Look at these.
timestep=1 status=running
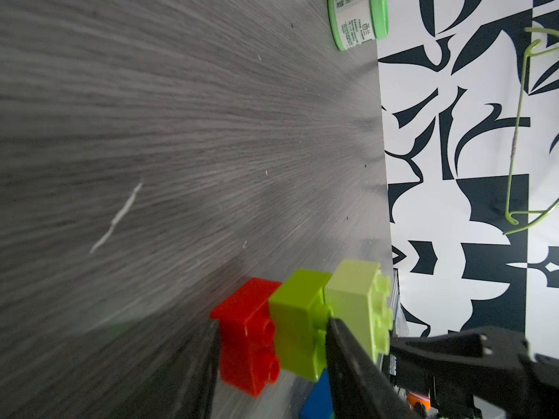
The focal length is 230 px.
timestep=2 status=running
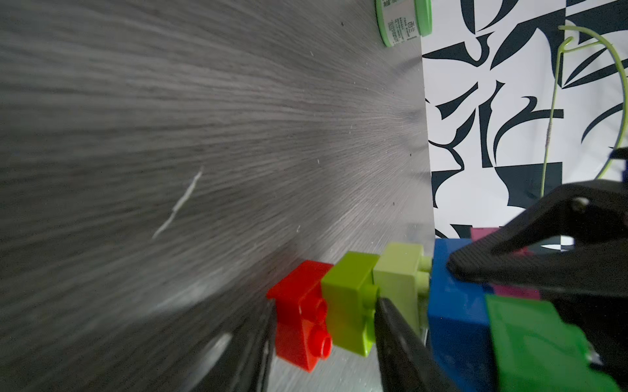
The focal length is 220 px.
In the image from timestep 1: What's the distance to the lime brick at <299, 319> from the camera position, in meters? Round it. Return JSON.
{"result_m": 0.09}
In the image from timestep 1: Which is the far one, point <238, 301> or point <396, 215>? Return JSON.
{"result": "point <396, 215>"}
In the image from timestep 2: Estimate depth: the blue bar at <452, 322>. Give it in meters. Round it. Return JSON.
{"result_m": 0.08}
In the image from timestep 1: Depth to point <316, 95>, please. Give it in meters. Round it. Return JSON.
{"result_m": 0.20}
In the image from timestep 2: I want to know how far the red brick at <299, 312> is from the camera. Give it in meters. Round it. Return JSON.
{"result_m": 0.08}
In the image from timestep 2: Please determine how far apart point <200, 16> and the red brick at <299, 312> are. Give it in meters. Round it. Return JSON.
{"result_m": 0.10}
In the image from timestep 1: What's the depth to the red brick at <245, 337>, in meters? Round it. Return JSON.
{"result_m": 0.08}
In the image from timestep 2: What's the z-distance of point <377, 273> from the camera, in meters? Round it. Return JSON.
{"result_m": 0.09}
